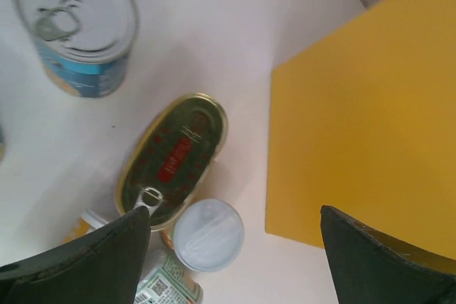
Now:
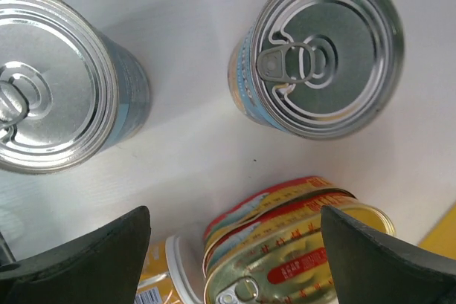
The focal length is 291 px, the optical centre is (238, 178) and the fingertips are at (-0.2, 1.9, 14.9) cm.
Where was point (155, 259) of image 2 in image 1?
[77, 227]
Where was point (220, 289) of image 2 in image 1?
[132, 207]
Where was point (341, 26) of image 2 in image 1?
out of view
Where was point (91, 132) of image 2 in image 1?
out of view
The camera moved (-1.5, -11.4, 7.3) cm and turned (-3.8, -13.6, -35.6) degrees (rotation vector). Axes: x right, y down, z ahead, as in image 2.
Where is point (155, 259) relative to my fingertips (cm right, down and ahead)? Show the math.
Same point in image 1: (77, 227)
Lens distortion: small
Corrected for the turn = (77, 227) rotated by (3.8, 13.6, 35.6) degrees = (161, 131)
Disparity in y = 131 - 259 = -128 px
Pixels from centre = 131 - 178 = -47 px
Depth = (focal length * move down - pixels from centre * move ahead) / disparity = (291 * (-11.4) - (-47) * 7.3) / (-128) = (-3317.4 - (-343.1)) / (-128) = -2974.3 / (-128) = 23.2 cm
Right of the camera: about -6.8 cm
Down from the camera: about 6.5 cm
Offset = (right, down, depth) - fingertips = (-6.8, 6.5, 23.2) - (-0.2, 1.9, 14.9) = (-6.6, 4.6, 8.3) cm
Is that point where the fingertips would close? no
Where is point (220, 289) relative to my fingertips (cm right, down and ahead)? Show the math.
Same point in image 1: (132, 207)
Lens distortion: small
Corrected for the turn = (132, 207) rotated by (3.8, 13.6, 35.6) degrees = (210, 144)
Disparity in y = 144 - 289 = -145 px
Pixels from centre = 144 - 178 = -34 px
Depth = (focal length * move down - pixels from centre * move ahead) / disparity = (291 * (-11.4) - (-34) * 7.3) / (-145) = (-3317.4 - (-248.2)) / (-145) = -3069.2 / (-145) = 21.2 cm
Right of the camera = (x - centre x) * depth / focal length = (220 - 238) * 21.2 / 291 = -1.3 cm
Down from the camera = (y - centre y) * depth / focal length = (289 - 178) * 21.2 / 291 = 8.1 cm
Offset = (right, down, depth) - fingertips = (-1.3, 8.1, 21.2) - (-0.2, 1.9, 14.9) = (-1.1, 6.2, 6.3) cm
Is that point where the fingertips would close? no
